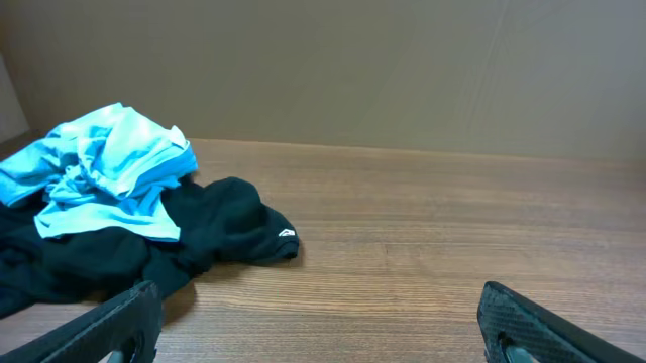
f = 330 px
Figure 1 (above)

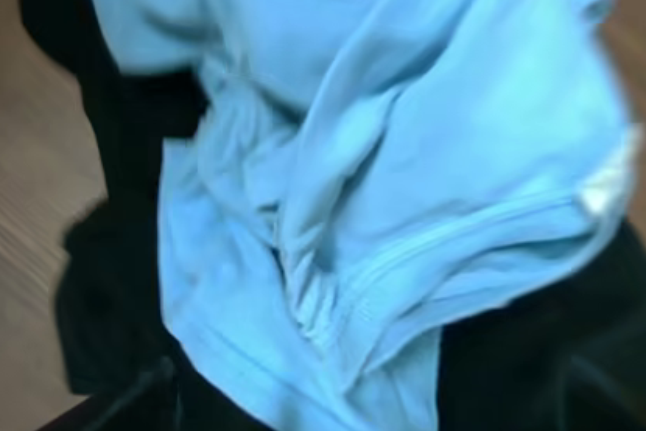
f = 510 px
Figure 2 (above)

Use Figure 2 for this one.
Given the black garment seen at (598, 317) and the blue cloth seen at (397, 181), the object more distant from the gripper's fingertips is the black garment.
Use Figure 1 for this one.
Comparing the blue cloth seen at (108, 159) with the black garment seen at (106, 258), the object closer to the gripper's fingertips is the black garment.
